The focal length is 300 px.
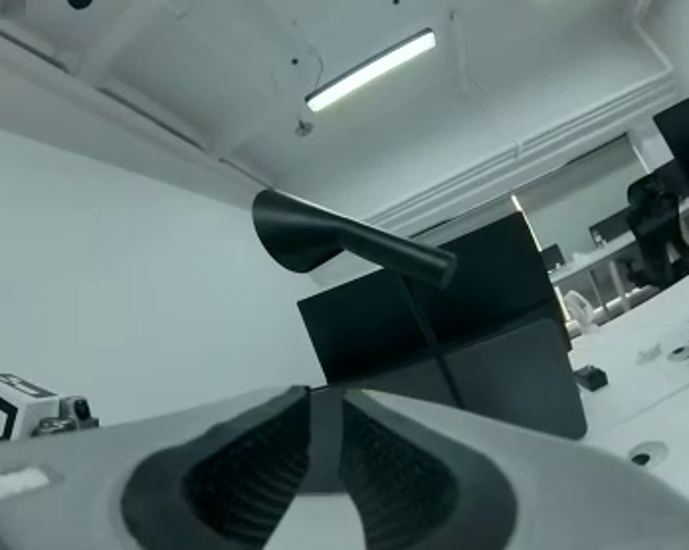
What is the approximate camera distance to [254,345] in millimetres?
2219

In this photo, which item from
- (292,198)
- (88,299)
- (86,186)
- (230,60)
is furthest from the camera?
(230,60)

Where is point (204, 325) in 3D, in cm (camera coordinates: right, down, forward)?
(-91.6, 34.8, 185.0)

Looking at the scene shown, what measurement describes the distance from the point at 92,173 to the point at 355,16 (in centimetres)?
249.6

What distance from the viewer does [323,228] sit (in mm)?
402

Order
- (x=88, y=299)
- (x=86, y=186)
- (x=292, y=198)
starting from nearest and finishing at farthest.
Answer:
(x=292, y=198) < (x=88, y=299) < (x=86, y=186)

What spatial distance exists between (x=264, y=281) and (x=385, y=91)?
101.06 inches

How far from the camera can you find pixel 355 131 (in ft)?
11.951

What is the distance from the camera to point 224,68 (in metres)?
2.204

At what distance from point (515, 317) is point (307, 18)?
107.58 inches

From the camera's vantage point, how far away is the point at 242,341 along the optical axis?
6.946 ft

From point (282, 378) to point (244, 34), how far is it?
9.497 ft

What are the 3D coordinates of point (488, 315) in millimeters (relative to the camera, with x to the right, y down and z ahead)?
(349, 102, 699)

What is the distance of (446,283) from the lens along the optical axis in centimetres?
33.5

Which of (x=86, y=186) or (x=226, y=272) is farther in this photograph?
(x=226, y=272)

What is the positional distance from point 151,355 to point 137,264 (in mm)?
556

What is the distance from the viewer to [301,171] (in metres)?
3.918

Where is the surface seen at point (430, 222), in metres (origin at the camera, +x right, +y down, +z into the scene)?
(1.069, -0.636, 3.594)

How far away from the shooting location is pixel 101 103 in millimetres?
1688

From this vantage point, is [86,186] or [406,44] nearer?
[86,186]

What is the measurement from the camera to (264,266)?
2.850 m

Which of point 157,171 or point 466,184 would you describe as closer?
point 157,171

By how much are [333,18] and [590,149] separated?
336.8cm
